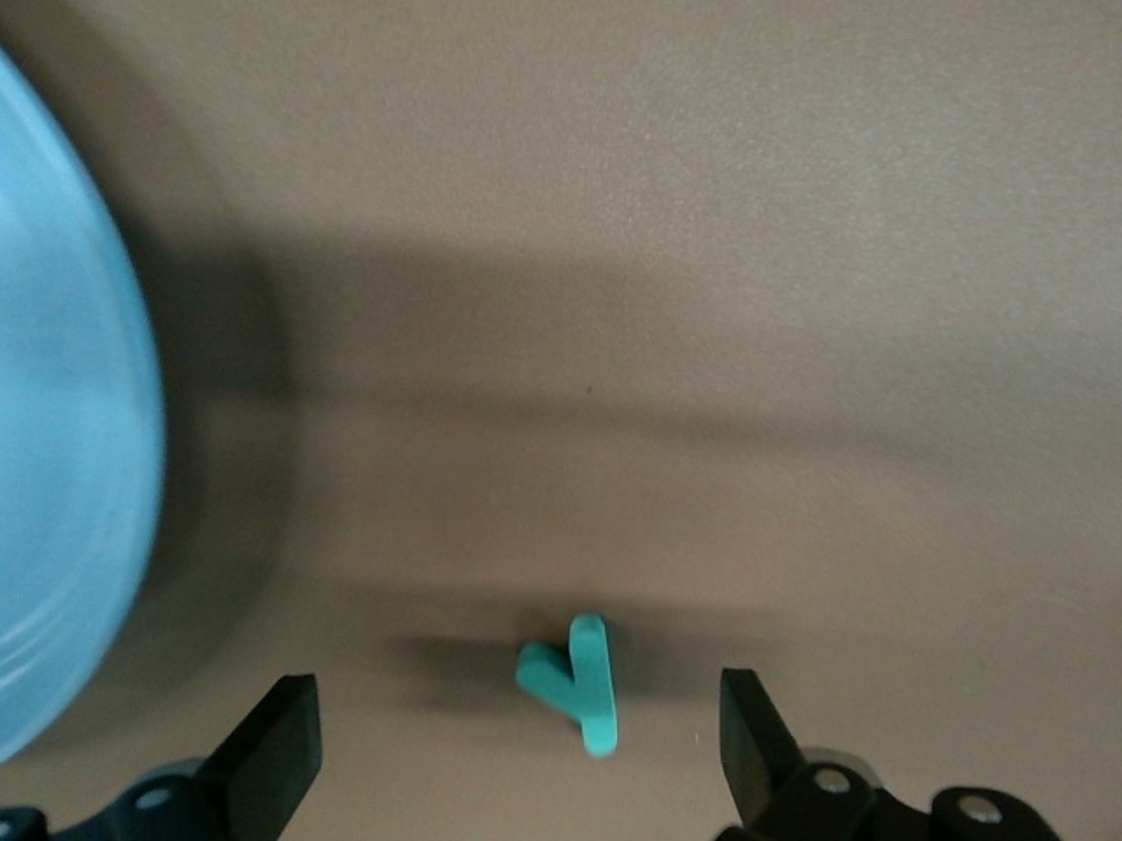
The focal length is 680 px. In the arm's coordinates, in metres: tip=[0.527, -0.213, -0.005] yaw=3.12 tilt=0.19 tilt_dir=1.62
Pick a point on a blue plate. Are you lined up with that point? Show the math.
Blue plate: pixel (53, 493)
Going straight down, the gripper lands at: (523, 684)
Error right in the picture ≈ -0.098 m
Error up in the picture ≈ 0.055 m
Picture right, in the arm's axes = (cos(yaw), sin(yaw)) = (cos(3.12), sin(3.12)) = (-1.000, 0.022)
Picture up, in the arm's axes = (-sin(yaw), cos(yaw)) = (-0.022, -1.000)
Move = error right × picture right + error up × picture up = -0.098 × (-1.000, 0.022) + 0.055 × (-0.022, -1.000) = (0.097, -0.057) m
Goal = tip + move = (0.527, -0.213) + (0.097, -0.057) = (0.624, -0.270) m
Distance to move = √(0.097² + (-0.057)²) = 0.113 m
Lined up (within 0.02 m)? 0.113 ≥ 0.02, so no
